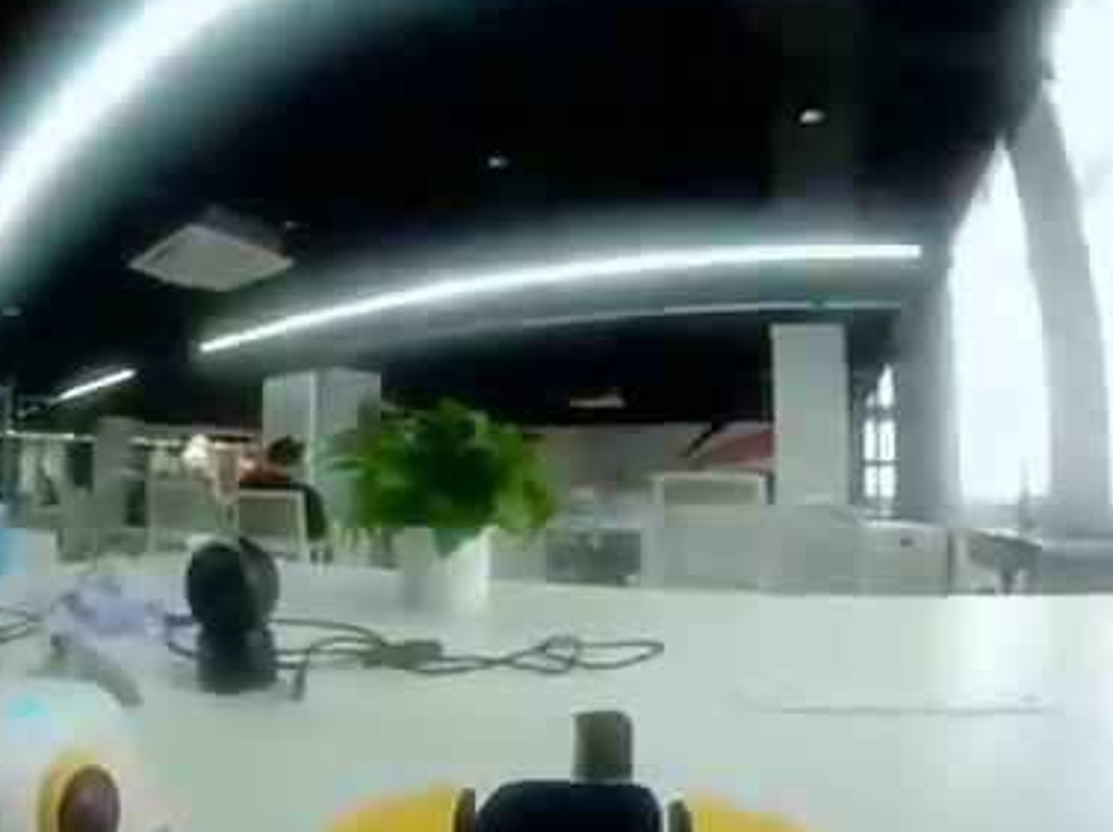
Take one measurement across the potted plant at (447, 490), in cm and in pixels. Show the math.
True size: about 24.6 cm
Endpoints: (388, 538), (520, 434)
Size in pixels = sqrt((520 - 388)^2 + (538 - 434)^2) = 168 px
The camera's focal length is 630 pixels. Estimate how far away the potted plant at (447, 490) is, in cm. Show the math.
Distance = focal length * true size / size in pixels = 630 * 24.6 / 168 = 92.2 cm
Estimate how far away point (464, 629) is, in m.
0.82
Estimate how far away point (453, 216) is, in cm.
341.2
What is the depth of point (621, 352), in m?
5.11
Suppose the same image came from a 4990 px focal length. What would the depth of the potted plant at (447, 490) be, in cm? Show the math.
Distance = focal length * true size / size in pixels = 4990 * 24.6 / 168 = 730.7 cm
